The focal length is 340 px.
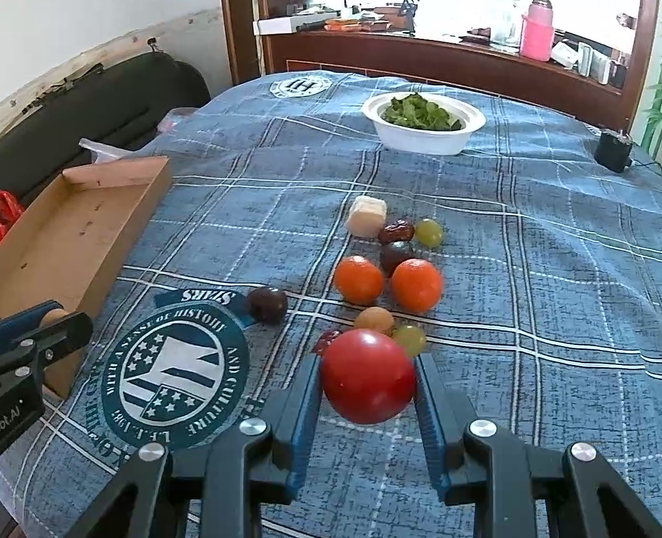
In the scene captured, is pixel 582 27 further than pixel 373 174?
Yes

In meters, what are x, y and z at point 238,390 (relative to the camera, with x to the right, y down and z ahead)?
(-0.059, 0.075, 0.198)

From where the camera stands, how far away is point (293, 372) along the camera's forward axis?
0.671ft

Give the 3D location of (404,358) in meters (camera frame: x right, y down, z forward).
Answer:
(0.024, 0.029, 0.107)

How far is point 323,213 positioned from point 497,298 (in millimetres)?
171

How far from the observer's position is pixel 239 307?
0.793ft

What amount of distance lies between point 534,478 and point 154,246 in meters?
0.34

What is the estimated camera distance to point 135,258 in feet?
0.97

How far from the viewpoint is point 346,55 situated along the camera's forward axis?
2.864 feet

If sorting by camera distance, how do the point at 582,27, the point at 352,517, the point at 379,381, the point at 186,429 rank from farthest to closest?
the point at 582,27
the point at 186,429
the point at 352,517
the point at 379,381

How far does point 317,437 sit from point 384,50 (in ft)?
3.07

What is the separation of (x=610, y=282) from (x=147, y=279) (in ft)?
1.33

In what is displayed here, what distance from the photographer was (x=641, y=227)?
26.9 cm

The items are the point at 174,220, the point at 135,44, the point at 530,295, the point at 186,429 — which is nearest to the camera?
the point at 186,429

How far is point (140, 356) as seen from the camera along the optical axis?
0.710 feet

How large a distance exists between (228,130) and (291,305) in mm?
311

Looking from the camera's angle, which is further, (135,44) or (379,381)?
(135,44)

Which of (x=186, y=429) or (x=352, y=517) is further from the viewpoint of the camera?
(x=186, y=429)

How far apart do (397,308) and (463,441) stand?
0.542 ft

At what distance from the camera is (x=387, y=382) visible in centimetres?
10.1

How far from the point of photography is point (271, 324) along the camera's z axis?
0.23 metres

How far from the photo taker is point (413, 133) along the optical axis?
13.20 inches

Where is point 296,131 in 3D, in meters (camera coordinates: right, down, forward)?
(-0.050, -0.187, 0.437)
